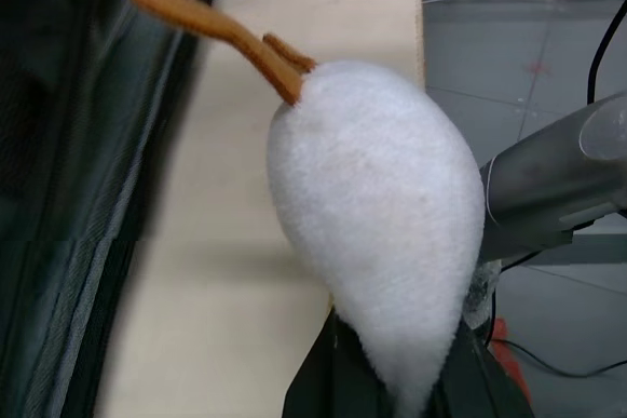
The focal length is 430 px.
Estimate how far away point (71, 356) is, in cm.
12.5
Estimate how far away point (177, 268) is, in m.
0.137
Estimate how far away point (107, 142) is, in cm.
15.8
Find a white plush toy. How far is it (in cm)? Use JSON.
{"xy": [375, 181], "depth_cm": 6.3}
